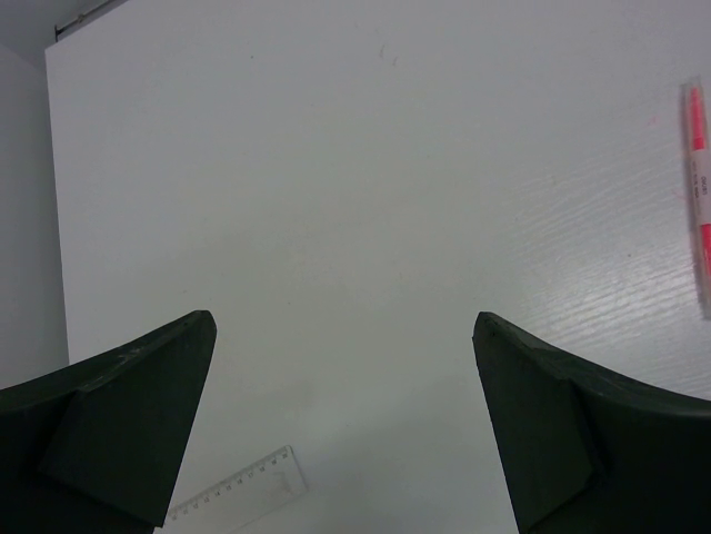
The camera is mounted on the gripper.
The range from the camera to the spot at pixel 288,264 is 13 inches.
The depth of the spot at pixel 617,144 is 11 inches.
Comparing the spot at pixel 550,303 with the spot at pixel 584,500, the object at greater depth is the spot at pixel 550,303.
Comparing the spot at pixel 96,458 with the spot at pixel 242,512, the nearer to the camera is the spot at pixel 96,458.
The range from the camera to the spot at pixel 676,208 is 10 inches.
